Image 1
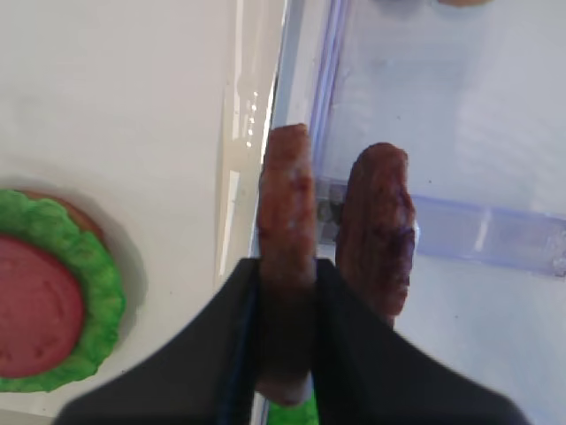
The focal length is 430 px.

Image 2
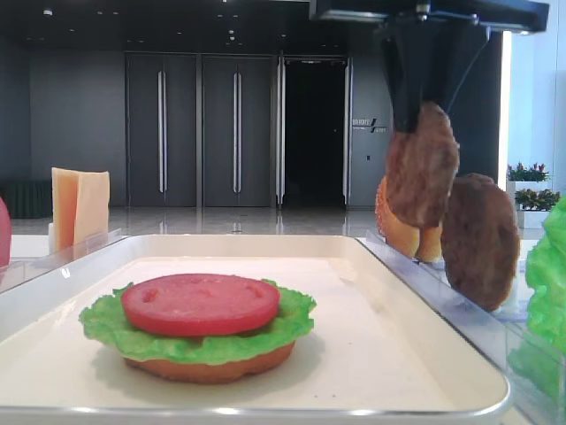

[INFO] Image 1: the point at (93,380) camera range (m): 0.272
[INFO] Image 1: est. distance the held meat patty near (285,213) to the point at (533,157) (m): 0.194
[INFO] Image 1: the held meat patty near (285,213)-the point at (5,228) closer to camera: held meat patty near (285,213)
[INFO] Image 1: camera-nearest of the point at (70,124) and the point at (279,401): point at (279,401)
